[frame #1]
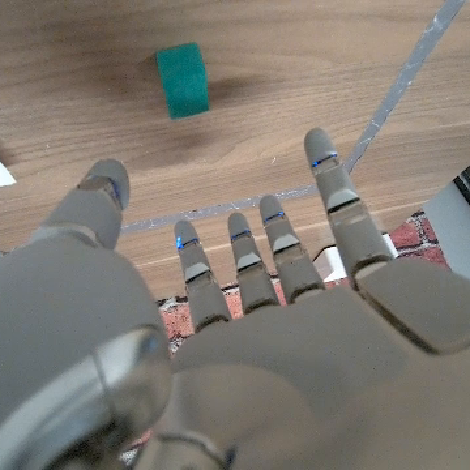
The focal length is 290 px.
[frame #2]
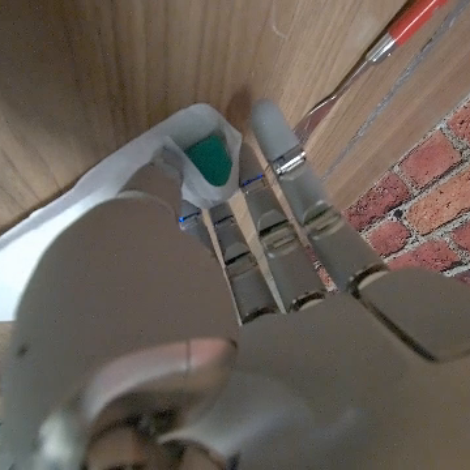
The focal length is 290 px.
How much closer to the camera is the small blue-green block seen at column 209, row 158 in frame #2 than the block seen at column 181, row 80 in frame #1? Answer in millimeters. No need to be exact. 32 millimeters
